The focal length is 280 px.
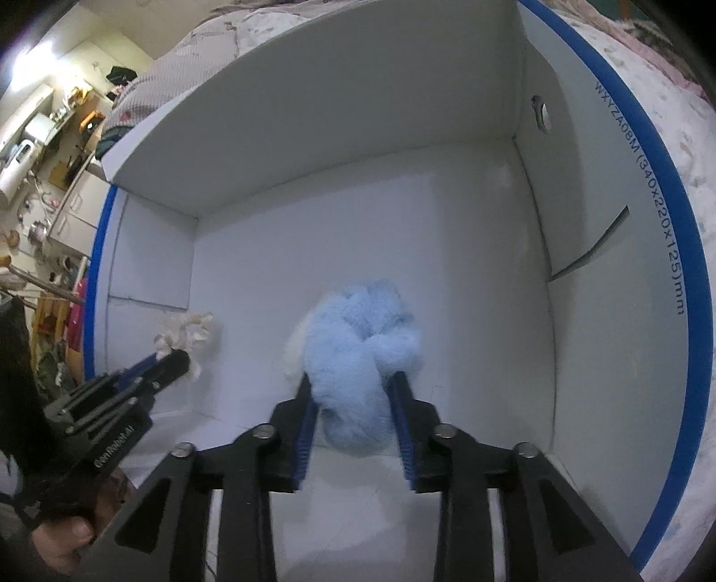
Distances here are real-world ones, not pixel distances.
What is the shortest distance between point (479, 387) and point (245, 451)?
128mm

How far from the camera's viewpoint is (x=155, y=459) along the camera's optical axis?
228 mm

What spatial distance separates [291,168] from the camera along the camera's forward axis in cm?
19.9

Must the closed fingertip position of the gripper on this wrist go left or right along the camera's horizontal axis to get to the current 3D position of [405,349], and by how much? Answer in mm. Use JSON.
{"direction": "right", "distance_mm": 22}

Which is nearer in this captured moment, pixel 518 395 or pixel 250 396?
pixel 518 395

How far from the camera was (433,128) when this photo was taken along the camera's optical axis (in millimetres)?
151

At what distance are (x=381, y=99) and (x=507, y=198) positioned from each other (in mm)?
99

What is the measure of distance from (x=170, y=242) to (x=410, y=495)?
30.9cm

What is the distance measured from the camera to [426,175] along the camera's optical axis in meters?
0.169

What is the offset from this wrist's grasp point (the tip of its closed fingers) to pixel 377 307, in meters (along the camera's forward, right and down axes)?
(0.013, 0.010, -0.038)

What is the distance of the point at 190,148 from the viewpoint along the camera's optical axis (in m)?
0.152

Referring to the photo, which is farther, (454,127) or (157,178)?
(157,178)

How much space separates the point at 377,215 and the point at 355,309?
0.256 feet

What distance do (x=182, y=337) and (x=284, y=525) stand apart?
0.170m

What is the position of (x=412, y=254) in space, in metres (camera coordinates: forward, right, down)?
(0.168, 0.036, -0.035)

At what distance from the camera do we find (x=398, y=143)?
0.558ft

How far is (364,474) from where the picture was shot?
16.1cm

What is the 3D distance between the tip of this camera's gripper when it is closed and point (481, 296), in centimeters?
8.7

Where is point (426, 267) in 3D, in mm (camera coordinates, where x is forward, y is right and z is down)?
(164, 43, -27)

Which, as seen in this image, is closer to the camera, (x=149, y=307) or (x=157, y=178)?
(x=157, y=178)

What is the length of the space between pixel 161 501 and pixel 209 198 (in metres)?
0.260

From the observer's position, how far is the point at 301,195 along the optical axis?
0.209 m

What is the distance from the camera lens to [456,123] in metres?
0.143

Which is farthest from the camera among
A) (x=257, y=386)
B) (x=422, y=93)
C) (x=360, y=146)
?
(x=257, y=386)

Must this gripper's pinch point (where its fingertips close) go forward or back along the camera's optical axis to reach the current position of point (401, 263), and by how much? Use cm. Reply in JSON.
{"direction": "forward", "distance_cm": 4.1}

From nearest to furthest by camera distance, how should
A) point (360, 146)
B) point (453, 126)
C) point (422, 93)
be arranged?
point (422, 93) → point (453, 126) → point (360, 146)

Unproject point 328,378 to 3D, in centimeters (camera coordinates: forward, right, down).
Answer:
(11.4, -1.2, 2.9)
